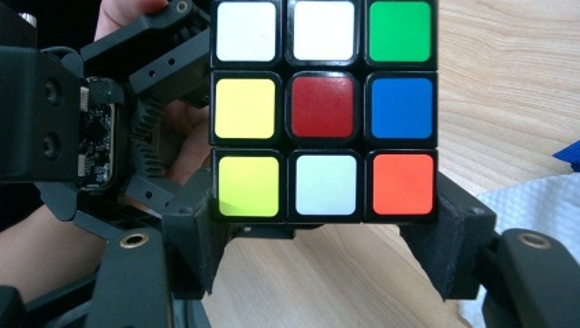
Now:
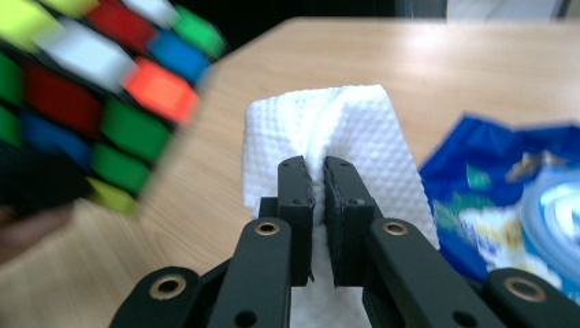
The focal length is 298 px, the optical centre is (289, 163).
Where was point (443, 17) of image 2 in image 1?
out of view
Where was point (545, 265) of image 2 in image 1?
out of view
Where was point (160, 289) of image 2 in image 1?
on the gripper
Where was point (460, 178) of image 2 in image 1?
out of view
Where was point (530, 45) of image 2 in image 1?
out of view
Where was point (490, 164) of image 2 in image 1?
out of view
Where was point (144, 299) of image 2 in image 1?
on the gripper
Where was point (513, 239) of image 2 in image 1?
out of view
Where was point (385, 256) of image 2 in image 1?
on the gripper
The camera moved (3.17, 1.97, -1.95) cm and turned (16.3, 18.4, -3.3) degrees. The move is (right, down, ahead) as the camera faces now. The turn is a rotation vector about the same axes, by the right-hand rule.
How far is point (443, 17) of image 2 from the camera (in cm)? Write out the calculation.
Match in image 1: out of view, so can't triangulate
Estimated depth: about 175.6 cm
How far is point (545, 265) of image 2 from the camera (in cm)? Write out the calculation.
Match in image 1: out of view, so can't triangulate
Estimated depth: about 13.0 cm
